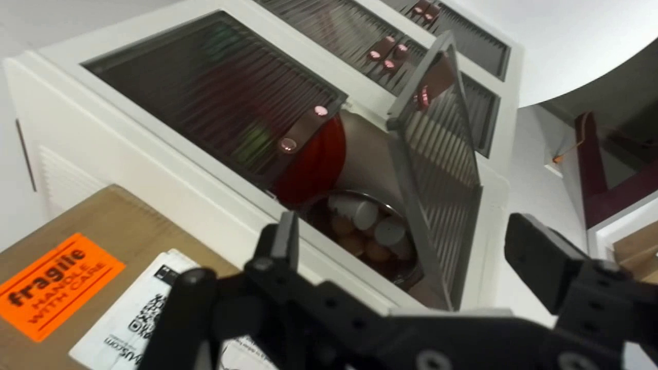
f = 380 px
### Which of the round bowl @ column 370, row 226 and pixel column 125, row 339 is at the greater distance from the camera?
the round bowl @ column 370, row 226

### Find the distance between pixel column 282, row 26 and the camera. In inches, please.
approx. 20.1 in

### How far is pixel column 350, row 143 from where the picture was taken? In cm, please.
approx. 52.7 cm

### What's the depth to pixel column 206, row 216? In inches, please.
approx. 12.3 in

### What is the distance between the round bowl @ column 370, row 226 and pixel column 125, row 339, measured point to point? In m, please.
approx. 0.336 m

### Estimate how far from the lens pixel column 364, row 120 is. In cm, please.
approx. 49.5 cm

